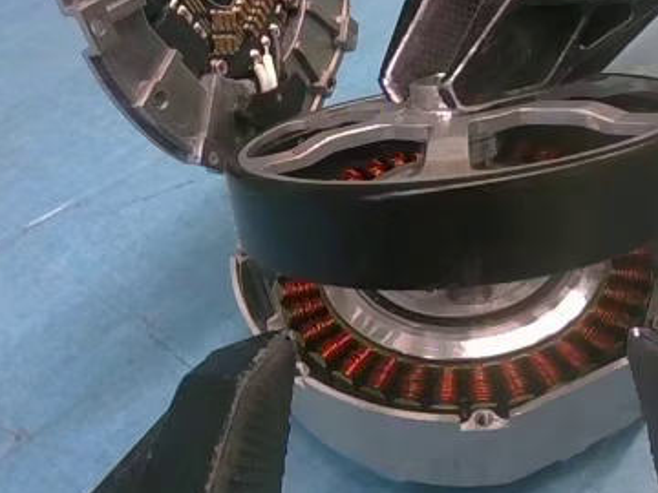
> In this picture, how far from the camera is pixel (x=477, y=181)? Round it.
9 cm
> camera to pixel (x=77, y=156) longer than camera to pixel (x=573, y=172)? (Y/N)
Y
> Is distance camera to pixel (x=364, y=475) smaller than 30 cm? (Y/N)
Y
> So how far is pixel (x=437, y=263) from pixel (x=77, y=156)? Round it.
19 cm
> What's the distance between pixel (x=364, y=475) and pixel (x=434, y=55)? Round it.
8 cm
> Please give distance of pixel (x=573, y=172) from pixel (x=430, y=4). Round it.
5 cm
